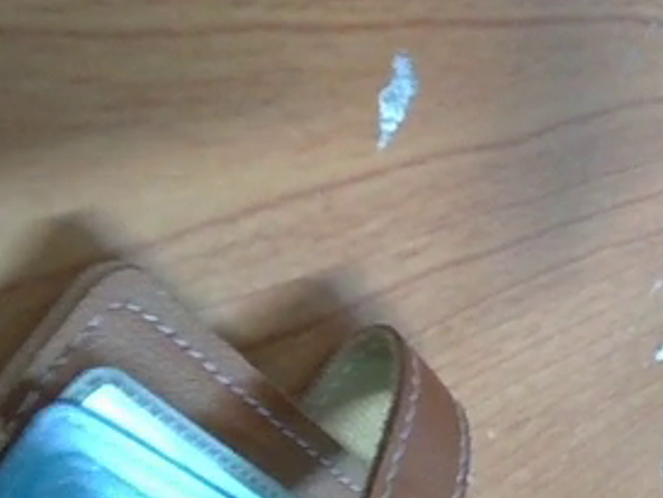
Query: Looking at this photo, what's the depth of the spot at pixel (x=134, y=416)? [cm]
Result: Maybe 10.4 cm.
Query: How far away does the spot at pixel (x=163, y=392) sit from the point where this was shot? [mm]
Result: Close to 108 mm.
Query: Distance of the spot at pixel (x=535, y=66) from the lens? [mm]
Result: Estimated at 154 mm.
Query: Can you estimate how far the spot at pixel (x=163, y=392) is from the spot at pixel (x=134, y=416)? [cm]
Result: Best guess: 0.5 cm.
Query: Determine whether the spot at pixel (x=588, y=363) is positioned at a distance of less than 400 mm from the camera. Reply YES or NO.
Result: YES
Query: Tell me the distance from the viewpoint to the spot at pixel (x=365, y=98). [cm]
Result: Close to 12.9 cm.
